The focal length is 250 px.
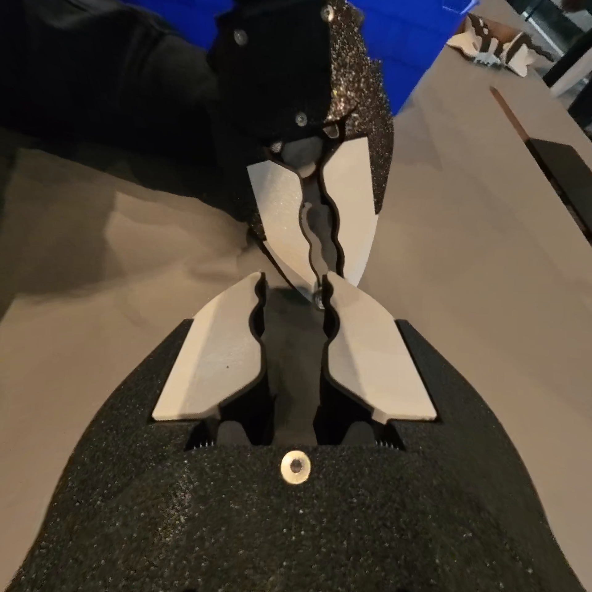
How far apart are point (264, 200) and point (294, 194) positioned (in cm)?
1.7

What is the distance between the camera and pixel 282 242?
145mm

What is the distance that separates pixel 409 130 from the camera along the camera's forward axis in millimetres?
298

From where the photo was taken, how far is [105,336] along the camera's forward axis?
14.0cm

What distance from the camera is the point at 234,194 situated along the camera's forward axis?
137 millimetres

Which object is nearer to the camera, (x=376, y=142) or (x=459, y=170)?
(x=376, y=142)

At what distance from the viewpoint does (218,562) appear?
0.038 meters

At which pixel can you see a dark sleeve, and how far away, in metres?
(96,80), 0.153 metres

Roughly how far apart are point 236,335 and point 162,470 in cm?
4.3

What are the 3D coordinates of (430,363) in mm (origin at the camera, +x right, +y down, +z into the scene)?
(41, 20, 75)

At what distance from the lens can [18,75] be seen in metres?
0.148

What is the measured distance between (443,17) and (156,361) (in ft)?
1.088

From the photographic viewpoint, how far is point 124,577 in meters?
0.036

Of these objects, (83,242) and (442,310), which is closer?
(83,242)

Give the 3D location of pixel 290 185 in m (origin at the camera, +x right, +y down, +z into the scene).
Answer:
(-0.003, -0.061, 0.136)

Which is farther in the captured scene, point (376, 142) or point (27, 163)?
point (27, 163)

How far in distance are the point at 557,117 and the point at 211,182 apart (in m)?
0.603

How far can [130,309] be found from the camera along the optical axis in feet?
0.486

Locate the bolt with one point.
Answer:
[319,299]
